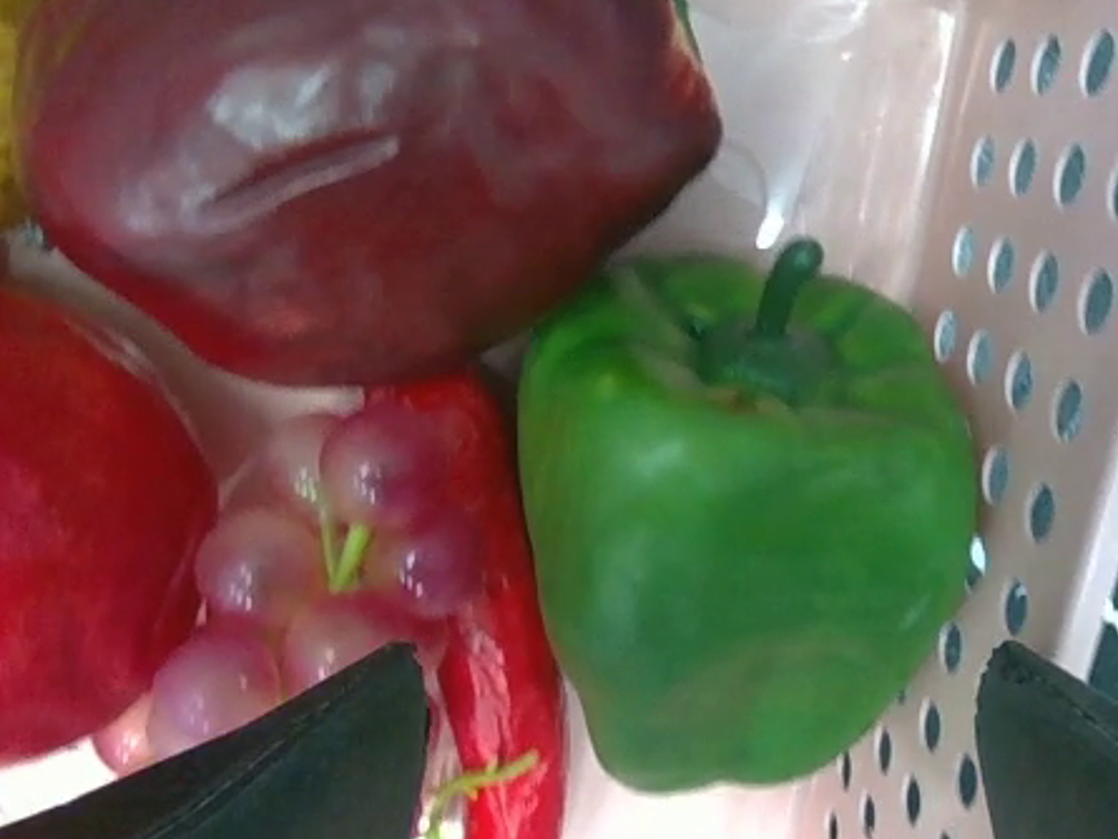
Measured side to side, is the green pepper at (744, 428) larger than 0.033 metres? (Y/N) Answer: Y.
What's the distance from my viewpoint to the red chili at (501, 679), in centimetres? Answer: 19.2 centimetres.
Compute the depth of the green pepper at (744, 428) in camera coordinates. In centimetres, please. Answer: 15.1 centimetres.
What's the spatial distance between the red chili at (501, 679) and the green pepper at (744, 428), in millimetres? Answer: 71 millimetres.
